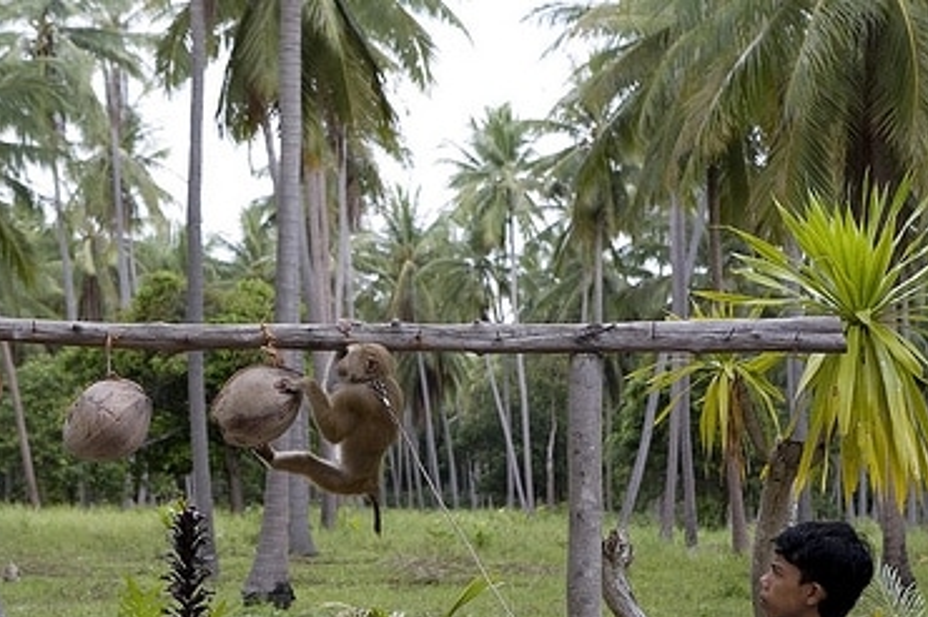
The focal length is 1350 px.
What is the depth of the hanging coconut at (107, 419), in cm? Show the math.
Edges: (64, 420), (151, 420)
Actual size ≈ 21.4 cm
Apparent size = 151 − 64 = 87 px
Depth = focal length × actual size ÷ apparent size = 1350 × 21.4 ÷ 87 = 332.1 cm
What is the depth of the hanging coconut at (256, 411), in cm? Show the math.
Edges: (211, 406), (300, 406)
Actual size ≈ 21.0 cm
Apparent size = 300 − 211 = 89 px
Depth = focal length × actual size ÷ apparent size = 1350 × 21.0 ÷ 89 = 318.5 cm
